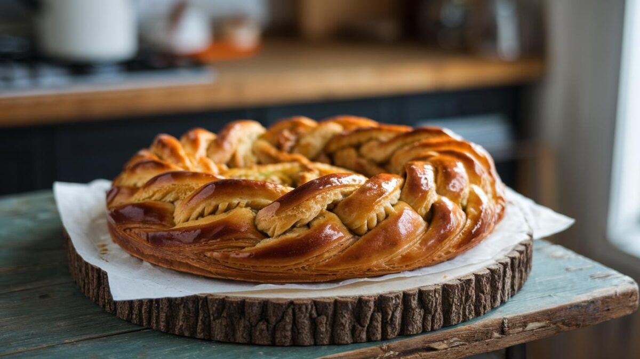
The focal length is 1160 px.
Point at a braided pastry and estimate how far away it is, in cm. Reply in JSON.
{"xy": [305, 199], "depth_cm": 91.0}
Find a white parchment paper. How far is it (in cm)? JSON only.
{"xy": [176, 284], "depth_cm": 91.9}
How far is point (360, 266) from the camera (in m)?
0.91
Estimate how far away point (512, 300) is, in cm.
95.1
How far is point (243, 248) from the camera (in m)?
0.91
